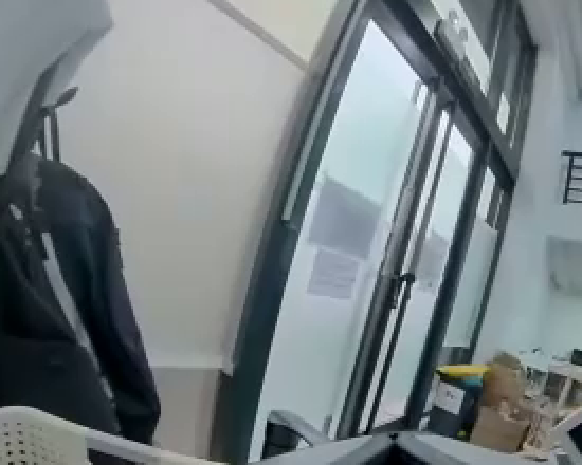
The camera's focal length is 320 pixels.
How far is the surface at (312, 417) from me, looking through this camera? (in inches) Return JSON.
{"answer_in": 59.6}
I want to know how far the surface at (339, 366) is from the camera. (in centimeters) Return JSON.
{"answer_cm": 159.2}
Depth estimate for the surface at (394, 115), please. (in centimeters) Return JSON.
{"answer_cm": 161.8}
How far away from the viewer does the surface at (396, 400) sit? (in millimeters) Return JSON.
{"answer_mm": 1970}
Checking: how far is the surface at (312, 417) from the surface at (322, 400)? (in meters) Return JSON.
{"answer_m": 0.106}
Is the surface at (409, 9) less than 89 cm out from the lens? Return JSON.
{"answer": false}
